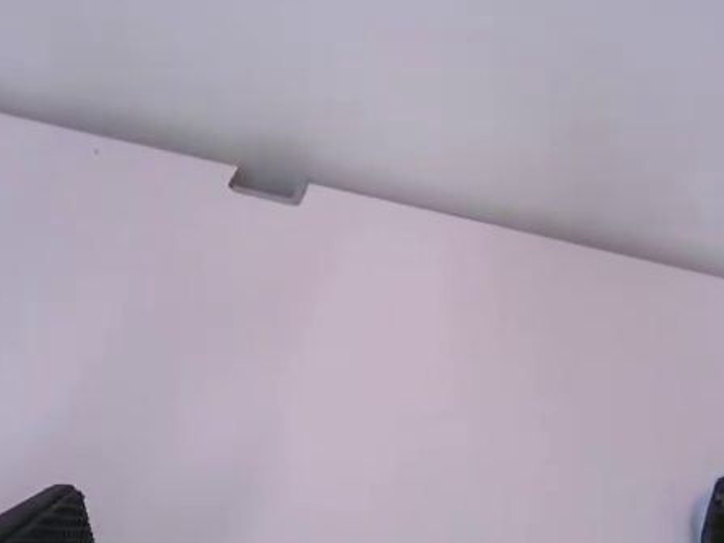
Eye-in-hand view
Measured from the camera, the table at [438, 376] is 45.0 centimetres away.
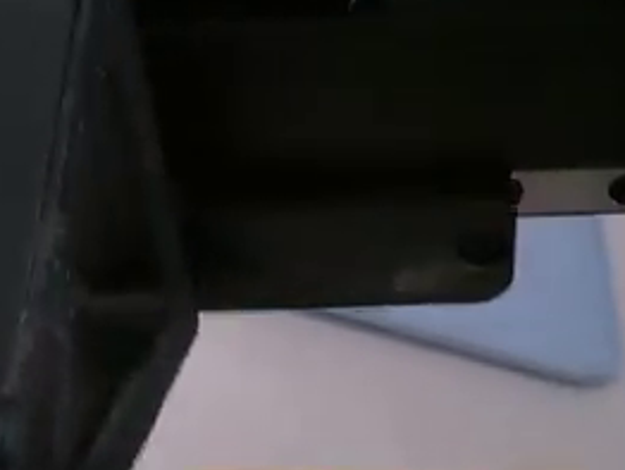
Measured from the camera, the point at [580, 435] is 50.3 centimetres away.
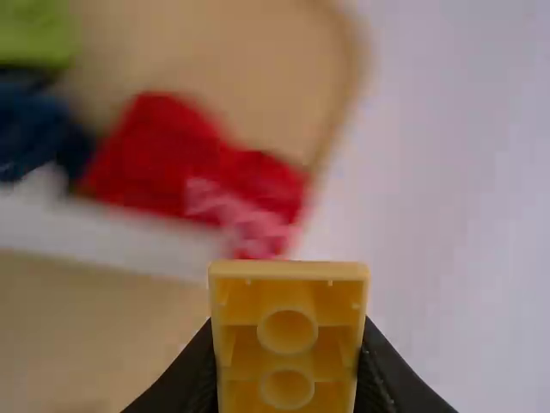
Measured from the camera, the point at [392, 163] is 21.2 centimetres away.
